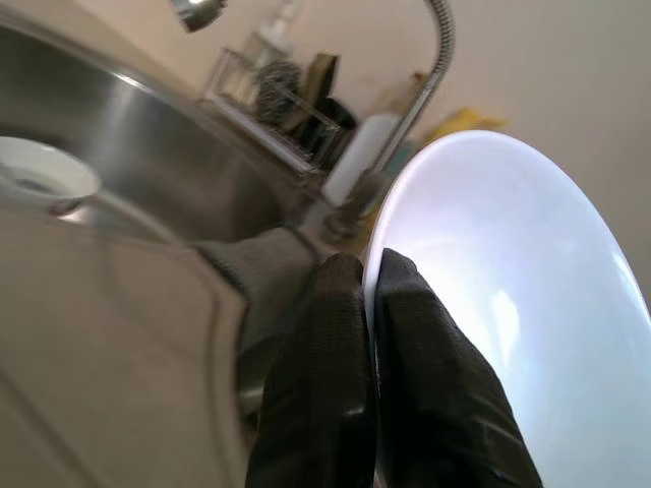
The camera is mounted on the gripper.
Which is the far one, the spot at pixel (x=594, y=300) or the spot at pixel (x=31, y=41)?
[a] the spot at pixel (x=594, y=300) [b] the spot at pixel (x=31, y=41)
[b]
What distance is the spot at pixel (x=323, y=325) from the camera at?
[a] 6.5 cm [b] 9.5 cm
[a]
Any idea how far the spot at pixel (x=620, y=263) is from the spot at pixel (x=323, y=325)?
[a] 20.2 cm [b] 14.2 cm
[b]
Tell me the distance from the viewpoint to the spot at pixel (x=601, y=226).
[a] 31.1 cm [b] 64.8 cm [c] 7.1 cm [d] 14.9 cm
[d]
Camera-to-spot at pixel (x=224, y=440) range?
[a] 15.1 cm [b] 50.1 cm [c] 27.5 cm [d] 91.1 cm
[a]
